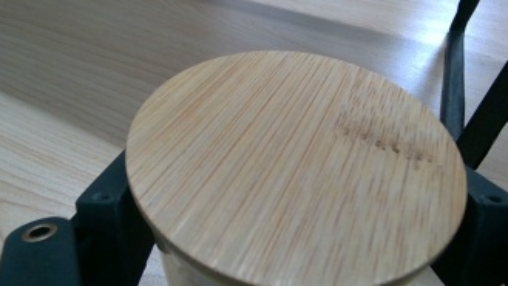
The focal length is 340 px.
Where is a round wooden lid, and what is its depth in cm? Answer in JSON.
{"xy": [297, 173], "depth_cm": 5.2}
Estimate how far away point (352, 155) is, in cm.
5.5
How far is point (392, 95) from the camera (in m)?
0.067
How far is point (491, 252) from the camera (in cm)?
6.8
